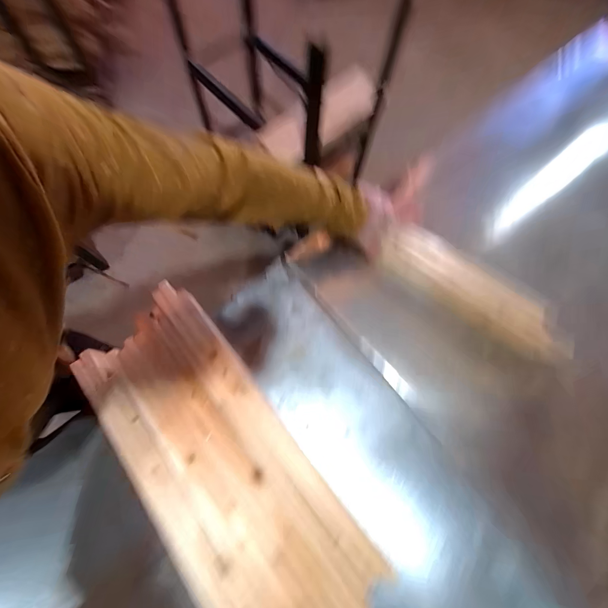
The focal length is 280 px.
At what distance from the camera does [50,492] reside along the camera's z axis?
41.1 cm

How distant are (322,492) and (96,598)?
1.064ft

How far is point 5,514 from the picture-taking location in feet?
1.281

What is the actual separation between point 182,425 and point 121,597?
0.232m

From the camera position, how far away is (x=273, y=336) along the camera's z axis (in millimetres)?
472

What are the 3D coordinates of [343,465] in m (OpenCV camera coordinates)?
(0.062, 0.248, 0.434)

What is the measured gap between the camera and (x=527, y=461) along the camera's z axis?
0.475 m

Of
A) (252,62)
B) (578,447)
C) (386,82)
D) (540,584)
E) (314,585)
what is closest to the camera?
(314,585)

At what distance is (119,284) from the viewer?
129.8 cm

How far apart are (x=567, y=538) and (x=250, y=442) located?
49.7cm

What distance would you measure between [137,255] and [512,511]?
5.010ft

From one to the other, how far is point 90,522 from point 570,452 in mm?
753

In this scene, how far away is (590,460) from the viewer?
459 millimetres

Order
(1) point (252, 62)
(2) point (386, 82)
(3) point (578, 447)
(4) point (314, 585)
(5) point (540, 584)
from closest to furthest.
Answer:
(4) point (314, 585) < (5) point (540, 584) < (3) point (578, 447) < (2) point (386, 82) < (1) point (252, 62)

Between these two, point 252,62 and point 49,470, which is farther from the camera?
point 252,62

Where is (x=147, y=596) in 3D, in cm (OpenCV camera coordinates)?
(-20.9, 39.2, 37.7)

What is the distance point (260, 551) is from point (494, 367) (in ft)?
1.536

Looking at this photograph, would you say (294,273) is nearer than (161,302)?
No

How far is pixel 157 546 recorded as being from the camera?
404mm

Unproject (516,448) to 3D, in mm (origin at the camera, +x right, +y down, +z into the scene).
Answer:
(364, 247, 483)

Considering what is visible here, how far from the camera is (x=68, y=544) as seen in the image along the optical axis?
391mm

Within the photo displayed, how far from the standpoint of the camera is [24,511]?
1.301 ft

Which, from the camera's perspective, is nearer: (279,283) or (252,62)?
(279,283)
